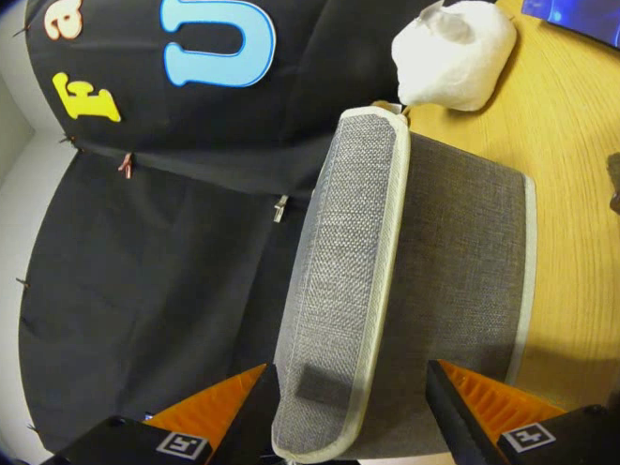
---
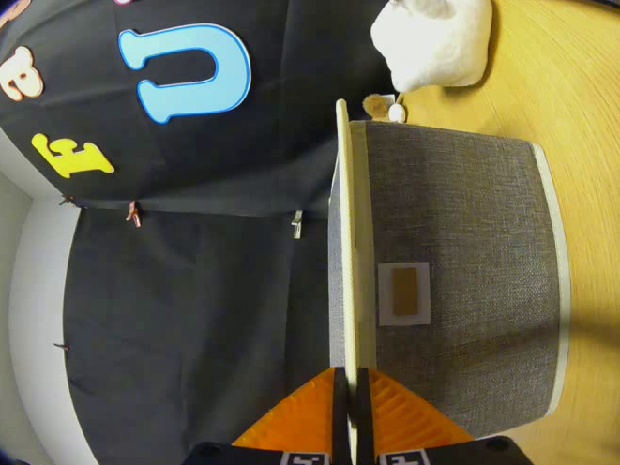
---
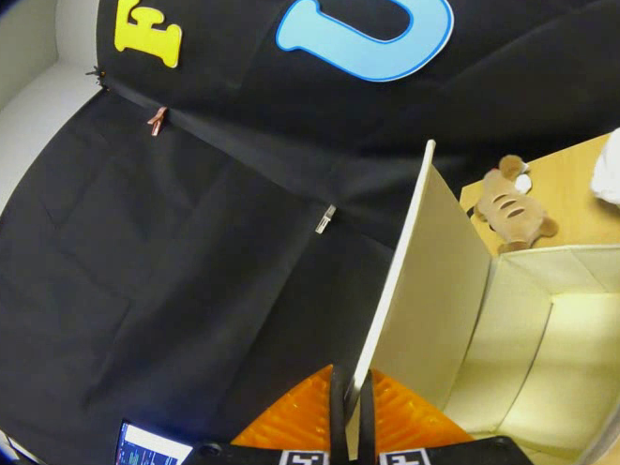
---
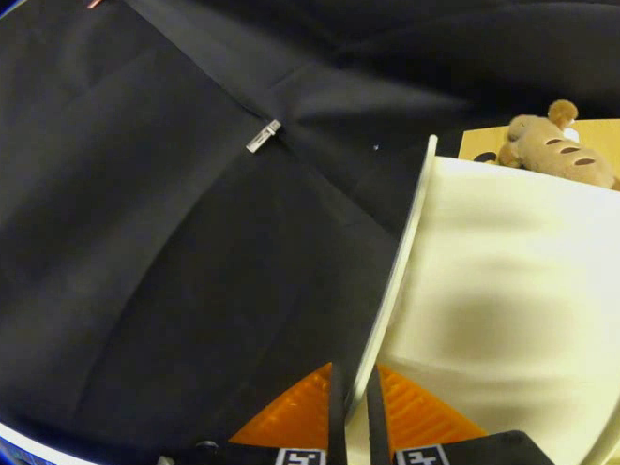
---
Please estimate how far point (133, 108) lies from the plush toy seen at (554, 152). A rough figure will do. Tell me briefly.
They're about 76 cm apart.

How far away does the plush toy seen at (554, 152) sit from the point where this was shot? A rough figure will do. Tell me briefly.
It's 33 cm away.

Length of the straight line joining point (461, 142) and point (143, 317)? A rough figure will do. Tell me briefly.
That's roughly 77 cm.

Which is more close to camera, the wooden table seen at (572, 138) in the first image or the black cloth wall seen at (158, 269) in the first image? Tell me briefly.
It looks like the wooden table is nearer.

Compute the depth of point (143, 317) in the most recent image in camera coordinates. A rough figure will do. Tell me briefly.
Looks like 50 cm.

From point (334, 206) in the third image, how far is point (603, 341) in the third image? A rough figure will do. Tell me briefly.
roughly 88 cm

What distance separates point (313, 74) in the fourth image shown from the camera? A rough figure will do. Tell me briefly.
It's 61 cm away.

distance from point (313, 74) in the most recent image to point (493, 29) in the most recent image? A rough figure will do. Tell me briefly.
Roughly 40 cm.

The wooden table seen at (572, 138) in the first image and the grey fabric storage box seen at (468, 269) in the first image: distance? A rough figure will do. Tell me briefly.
Roughly 16 cm.

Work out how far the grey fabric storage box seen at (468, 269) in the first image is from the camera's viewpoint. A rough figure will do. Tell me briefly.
It's about 18 cm away.

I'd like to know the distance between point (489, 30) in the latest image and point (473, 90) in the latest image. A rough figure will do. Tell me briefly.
Just about 17 cm.

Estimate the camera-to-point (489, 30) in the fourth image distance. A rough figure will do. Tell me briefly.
I'd estimate 35 cm.

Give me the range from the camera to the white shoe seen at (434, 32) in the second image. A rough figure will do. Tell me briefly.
About 22 cm from the camera.

